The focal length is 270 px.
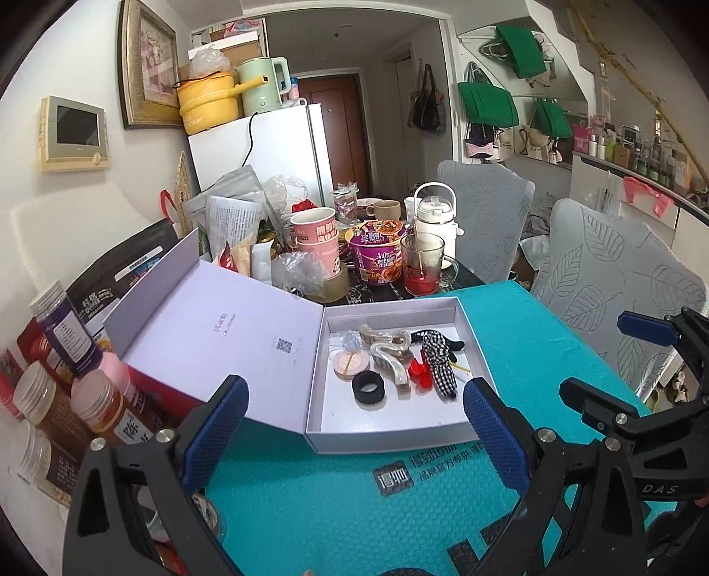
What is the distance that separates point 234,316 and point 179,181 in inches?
16.49

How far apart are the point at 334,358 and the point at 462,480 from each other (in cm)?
25.2

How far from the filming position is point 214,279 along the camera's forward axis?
0.37 m

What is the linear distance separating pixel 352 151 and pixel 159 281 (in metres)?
3.86

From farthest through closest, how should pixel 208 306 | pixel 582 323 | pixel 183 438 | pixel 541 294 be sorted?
1. pixel 541 294
2. pixel 582 323
3. pixel 208 306
4. pixel 183 438

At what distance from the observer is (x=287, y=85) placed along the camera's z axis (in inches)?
31.21

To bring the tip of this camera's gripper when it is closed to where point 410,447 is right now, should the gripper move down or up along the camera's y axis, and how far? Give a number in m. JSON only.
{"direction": "down", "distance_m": 0.137}

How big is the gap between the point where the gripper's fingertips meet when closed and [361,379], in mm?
235

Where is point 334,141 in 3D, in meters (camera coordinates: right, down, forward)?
(-0.263, -2.227, 3.359)

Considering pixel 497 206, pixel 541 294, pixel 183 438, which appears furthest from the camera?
pixel 497 206

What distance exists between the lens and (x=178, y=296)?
0.31 m

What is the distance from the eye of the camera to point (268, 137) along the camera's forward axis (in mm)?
816

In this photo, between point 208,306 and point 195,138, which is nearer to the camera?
point 208,306

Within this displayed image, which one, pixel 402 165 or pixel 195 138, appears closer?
pixel 195 138

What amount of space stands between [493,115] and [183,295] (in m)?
1.96

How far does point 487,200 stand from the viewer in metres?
0.75

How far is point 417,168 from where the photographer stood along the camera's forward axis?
248.6cm

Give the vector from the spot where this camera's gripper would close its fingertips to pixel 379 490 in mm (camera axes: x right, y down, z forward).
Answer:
(30, 177, 117)

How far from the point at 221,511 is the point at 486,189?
100.6cm

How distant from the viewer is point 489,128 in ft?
4.84

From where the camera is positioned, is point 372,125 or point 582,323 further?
point 372,125

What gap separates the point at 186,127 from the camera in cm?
69.7

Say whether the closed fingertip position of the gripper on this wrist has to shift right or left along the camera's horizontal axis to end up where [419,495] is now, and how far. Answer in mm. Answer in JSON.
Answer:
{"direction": "right", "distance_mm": 73}

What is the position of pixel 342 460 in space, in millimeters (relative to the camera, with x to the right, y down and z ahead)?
(-12, 191, 284)

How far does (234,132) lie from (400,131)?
2.45 meters

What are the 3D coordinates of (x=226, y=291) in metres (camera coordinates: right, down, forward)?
(-0.181, -0.012, 0.360)

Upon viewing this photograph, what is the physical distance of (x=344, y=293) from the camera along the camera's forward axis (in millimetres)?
574
